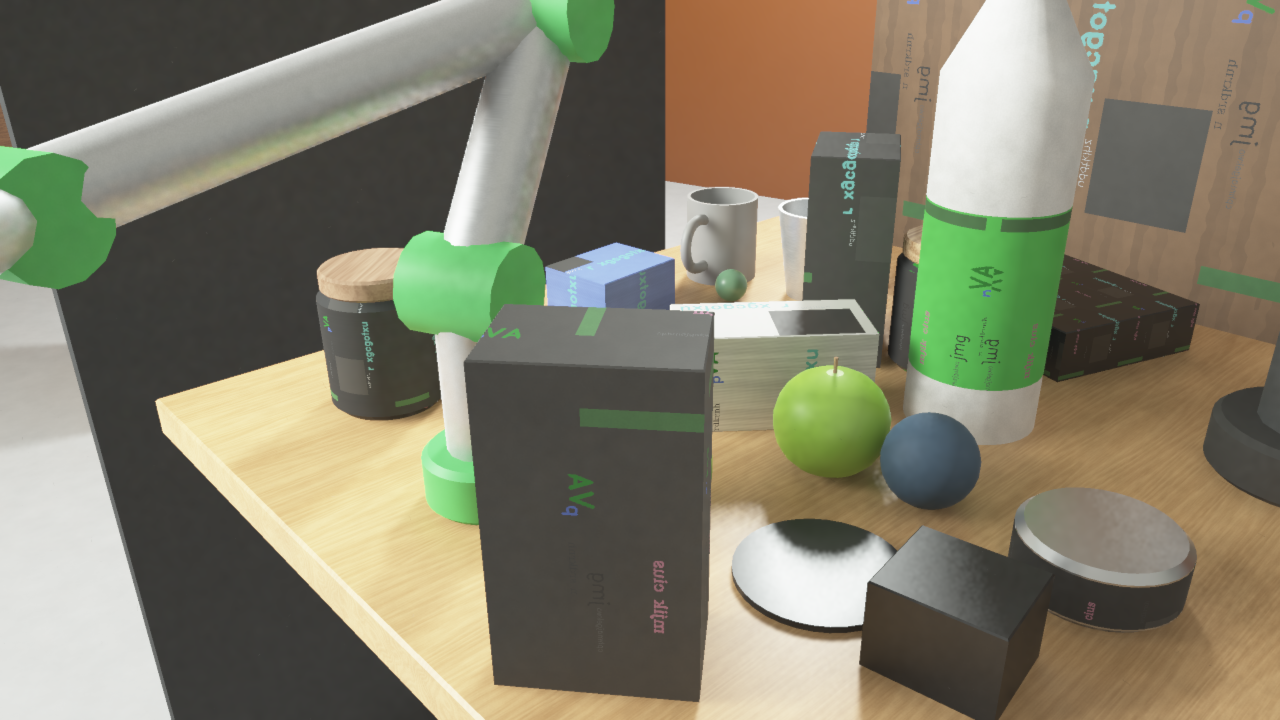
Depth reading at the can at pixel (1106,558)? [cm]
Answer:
47.1 centimeters.
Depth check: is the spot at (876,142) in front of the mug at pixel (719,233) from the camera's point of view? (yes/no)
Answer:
Yes.
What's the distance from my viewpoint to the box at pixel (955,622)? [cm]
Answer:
41.3 centimeters.
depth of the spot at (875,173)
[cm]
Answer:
69.6 centimeters.
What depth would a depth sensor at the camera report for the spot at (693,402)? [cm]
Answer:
37.4 centimeters.
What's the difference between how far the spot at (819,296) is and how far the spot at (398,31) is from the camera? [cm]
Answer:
24.4 centimeters.
